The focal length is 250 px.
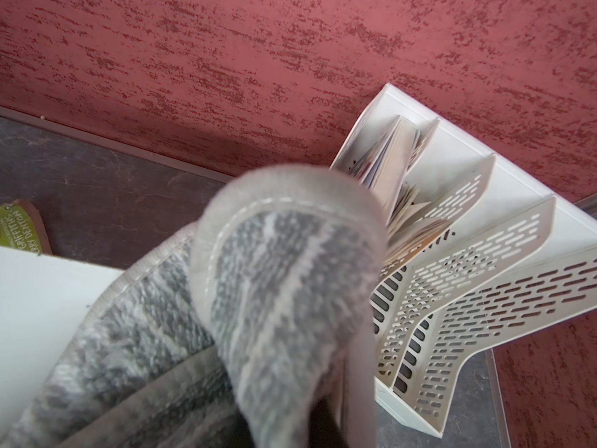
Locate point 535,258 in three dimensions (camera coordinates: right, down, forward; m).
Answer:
(0.341, 0.046, 0.390)

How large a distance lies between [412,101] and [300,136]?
0.601ft

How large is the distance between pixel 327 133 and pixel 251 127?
0.443ft

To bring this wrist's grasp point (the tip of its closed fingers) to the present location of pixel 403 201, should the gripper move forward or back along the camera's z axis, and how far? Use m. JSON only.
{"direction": "forward", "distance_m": 0.221}

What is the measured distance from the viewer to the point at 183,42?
0.339 meters

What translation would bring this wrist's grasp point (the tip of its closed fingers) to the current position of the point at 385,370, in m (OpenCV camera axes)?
(0.140, 0.163, 0.308)

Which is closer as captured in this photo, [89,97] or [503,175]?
[503,175]

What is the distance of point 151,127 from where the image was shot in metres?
0.487

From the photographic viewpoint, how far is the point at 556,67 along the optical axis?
30.8 centimetres

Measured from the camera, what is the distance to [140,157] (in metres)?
0.510

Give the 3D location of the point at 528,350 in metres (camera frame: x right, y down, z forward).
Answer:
(0.441, 0.227, 0.522)

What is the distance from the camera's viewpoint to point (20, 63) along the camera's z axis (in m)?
0.404

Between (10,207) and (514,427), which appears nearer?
(10,207)

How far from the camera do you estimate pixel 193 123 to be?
46.1 centimetres

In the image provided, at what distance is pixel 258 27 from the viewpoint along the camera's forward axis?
0.310 m

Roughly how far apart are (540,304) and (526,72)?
0.900 feet

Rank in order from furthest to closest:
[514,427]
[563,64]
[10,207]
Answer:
[514,427] > [10,207] > [563,64]

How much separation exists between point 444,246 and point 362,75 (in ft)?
1.039

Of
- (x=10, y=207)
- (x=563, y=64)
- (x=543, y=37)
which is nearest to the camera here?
(x=543, y=37)

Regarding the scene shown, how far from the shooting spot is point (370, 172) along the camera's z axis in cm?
30.7

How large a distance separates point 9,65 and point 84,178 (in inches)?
8.55

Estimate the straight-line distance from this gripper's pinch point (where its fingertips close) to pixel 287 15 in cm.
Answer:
34.6

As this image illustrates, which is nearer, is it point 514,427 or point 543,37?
point 543,37

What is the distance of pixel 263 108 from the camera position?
41.1 cm

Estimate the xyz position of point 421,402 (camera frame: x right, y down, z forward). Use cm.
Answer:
(19.4, 26.5, 42.2)

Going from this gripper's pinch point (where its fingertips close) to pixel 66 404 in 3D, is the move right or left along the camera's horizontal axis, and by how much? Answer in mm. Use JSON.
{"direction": "left", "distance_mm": 67}

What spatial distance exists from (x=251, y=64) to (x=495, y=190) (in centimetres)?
37.5
